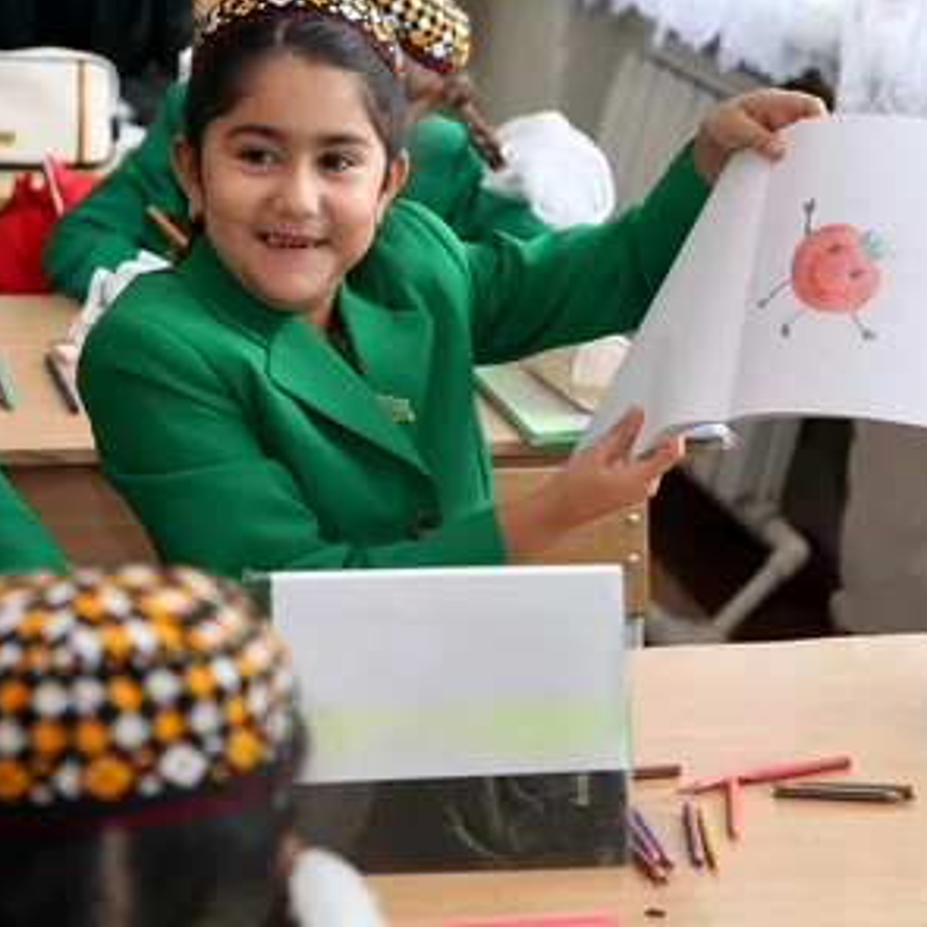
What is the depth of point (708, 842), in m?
1.408
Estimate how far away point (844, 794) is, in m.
1.478
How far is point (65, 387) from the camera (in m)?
2.457
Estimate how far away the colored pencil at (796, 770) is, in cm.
151.0
